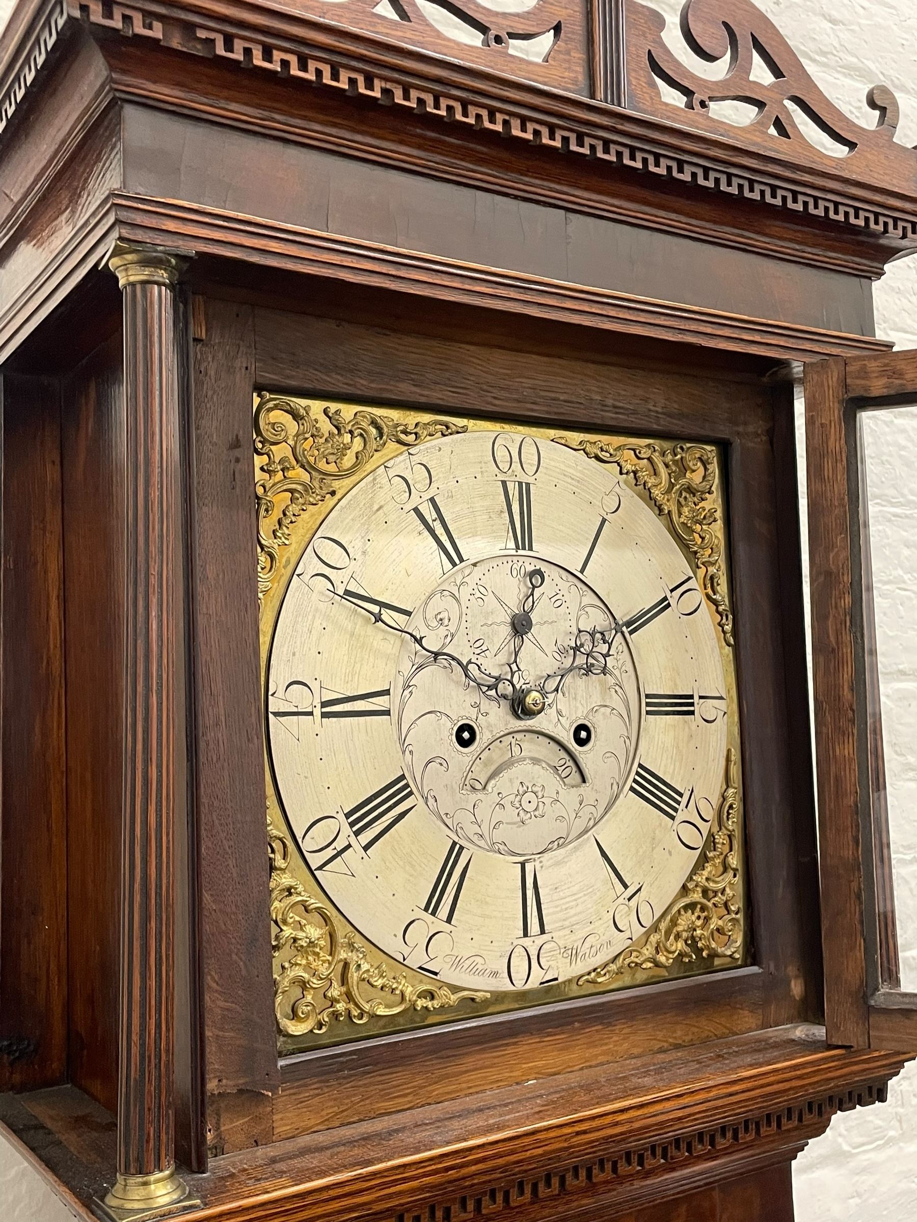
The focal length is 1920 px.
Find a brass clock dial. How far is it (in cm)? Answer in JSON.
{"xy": [496, 709], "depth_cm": 103.1}
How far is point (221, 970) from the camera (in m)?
0.93
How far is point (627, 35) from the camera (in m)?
1.04
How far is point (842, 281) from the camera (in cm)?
113.5
